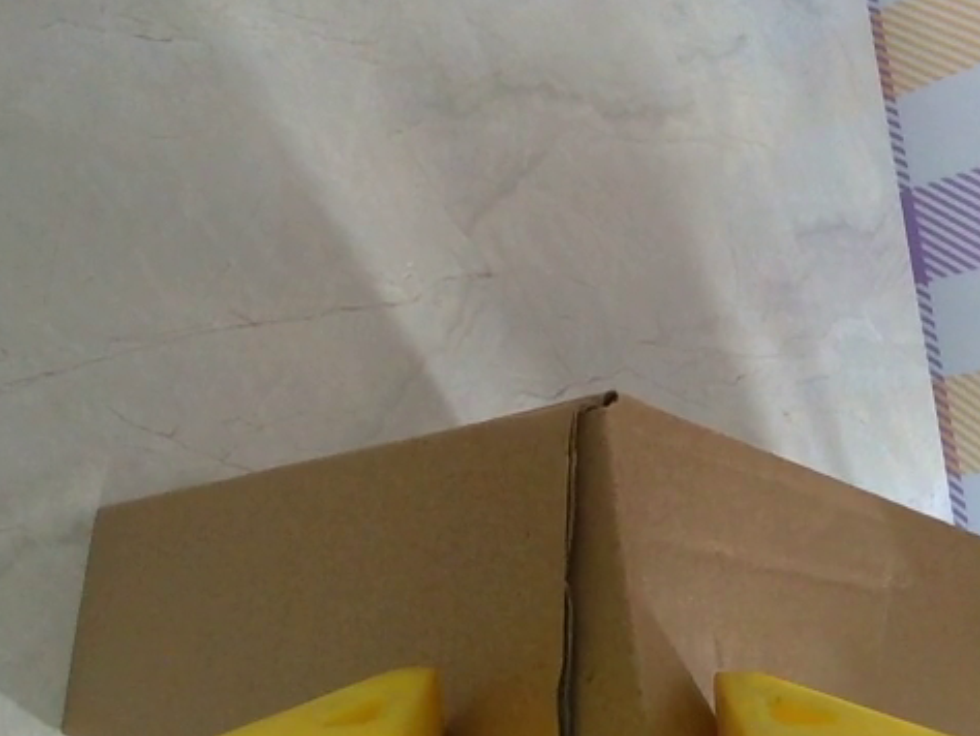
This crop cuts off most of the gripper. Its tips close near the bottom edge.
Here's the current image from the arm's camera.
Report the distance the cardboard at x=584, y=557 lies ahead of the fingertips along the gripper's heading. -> 0.006 meters
